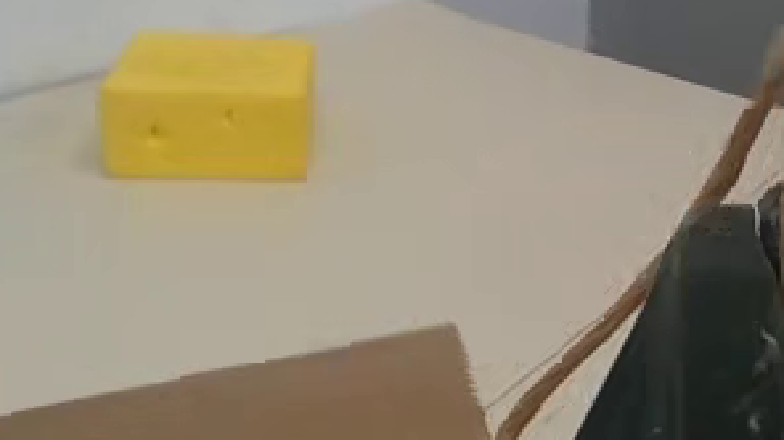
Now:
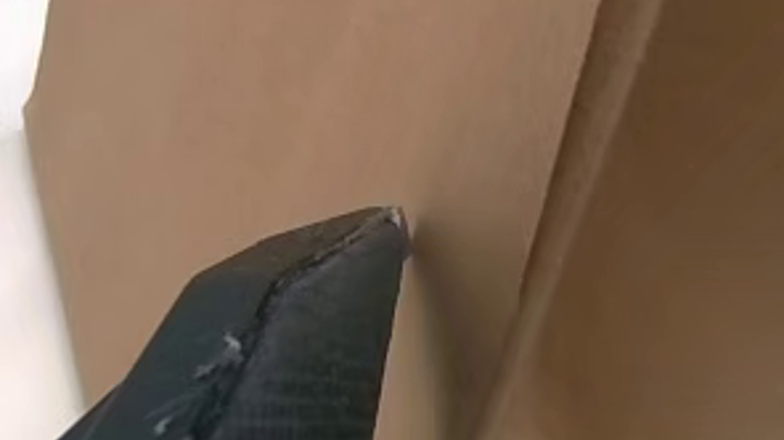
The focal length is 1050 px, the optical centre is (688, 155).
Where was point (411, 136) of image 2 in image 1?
out of view
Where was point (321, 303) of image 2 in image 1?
on the gripper
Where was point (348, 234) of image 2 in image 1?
on the gripper
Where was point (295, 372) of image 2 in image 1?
on the gripper
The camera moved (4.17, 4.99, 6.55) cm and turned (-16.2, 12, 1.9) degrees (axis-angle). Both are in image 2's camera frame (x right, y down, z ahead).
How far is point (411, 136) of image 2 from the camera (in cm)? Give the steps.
Match in image 1: out of view, so can't triangulate
Depth by eye ≈ 10.3 cm
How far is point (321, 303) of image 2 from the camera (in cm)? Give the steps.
Match in image 1: it moves with the camera, so can't triangulate
Depth by eye ≈ 7.8 cm
